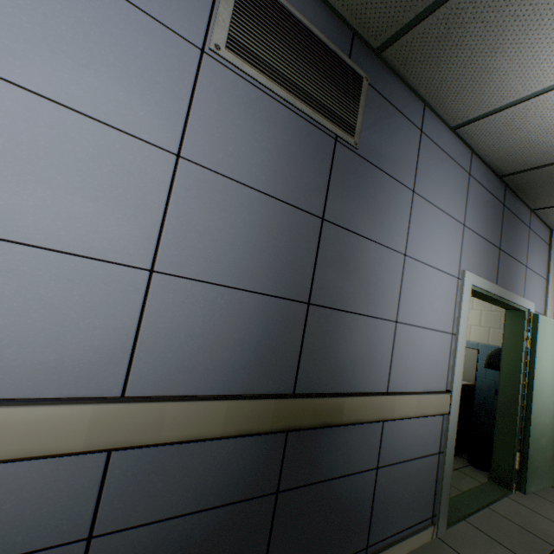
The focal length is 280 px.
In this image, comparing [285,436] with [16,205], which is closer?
[16,205]

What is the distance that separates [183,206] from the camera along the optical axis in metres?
1.16

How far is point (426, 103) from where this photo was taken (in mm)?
2123

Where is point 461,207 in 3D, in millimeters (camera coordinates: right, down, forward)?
(1650, -622, 2473)

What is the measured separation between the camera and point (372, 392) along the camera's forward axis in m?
1.82

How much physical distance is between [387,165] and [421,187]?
0.43 meters

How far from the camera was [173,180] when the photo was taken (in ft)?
3.73

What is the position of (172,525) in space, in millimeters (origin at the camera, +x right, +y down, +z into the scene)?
(-430, 1021, 1141)

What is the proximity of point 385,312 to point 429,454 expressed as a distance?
1300 millimetres

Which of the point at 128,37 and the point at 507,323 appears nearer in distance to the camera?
the point at 128,37

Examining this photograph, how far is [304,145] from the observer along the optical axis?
150 centimetres

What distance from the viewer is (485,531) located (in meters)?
2.39

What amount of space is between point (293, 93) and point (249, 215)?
71 centimetres

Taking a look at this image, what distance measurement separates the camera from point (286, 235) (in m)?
1.44

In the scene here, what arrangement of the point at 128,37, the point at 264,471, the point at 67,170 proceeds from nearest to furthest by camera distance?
the point at 67,170
the point at 128,37
the point at 264,471

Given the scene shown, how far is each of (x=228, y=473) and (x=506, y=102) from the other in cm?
293

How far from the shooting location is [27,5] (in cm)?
89

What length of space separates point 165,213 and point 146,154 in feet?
0.76

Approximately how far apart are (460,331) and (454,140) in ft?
5.41

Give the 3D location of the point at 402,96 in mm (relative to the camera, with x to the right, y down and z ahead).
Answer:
(895, -1291, 1981)

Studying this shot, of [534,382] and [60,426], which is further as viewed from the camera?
[534,382]

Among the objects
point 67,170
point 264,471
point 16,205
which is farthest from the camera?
point 264,471

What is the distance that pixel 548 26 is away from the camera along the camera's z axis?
1.48 metres
